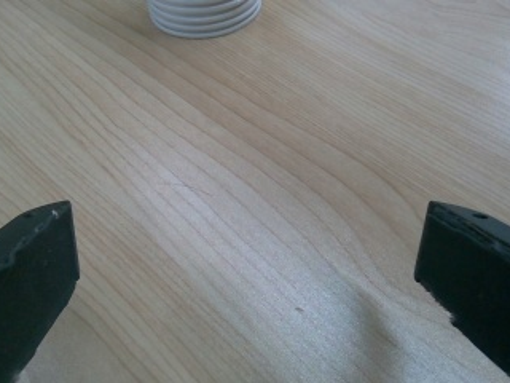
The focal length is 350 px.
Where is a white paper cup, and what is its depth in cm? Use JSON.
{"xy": [190, 19], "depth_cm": 19.7}
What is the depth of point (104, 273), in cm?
12.9
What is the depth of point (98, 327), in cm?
11.8
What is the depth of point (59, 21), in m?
0.234
